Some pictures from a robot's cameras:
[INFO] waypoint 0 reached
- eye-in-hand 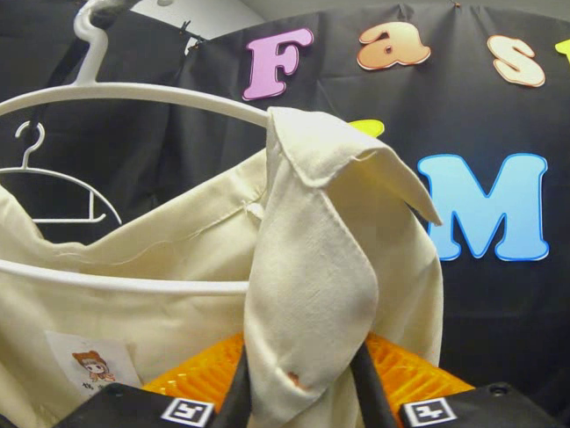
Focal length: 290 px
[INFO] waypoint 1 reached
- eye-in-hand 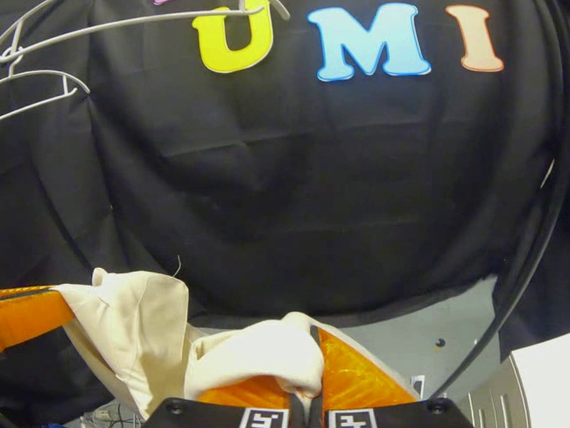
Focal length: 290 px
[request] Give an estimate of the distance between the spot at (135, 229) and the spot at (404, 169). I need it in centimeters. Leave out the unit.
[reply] 104.8
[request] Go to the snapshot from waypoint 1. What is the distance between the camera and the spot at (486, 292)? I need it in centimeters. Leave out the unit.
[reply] 115.3
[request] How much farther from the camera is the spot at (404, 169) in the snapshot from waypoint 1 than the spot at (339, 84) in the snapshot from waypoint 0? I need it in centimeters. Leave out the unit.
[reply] 11.3
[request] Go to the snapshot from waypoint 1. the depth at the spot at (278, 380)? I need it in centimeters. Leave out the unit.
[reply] 8.6
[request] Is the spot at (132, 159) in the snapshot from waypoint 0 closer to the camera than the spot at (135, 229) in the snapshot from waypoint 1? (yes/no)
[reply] Yes.
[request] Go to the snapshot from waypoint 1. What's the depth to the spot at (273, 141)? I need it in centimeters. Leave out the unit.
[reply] 85.2
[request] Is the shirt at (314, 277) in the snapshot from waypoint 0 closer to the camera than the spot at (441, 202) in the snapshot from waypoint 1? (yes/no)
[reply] Yes.
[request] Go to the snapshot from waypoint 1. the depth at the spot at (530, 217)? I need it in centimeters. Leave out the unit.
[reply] 83.6
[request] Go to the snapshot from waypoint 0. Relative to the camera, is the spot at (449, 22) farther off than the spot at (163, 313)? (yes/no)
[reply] Yes.
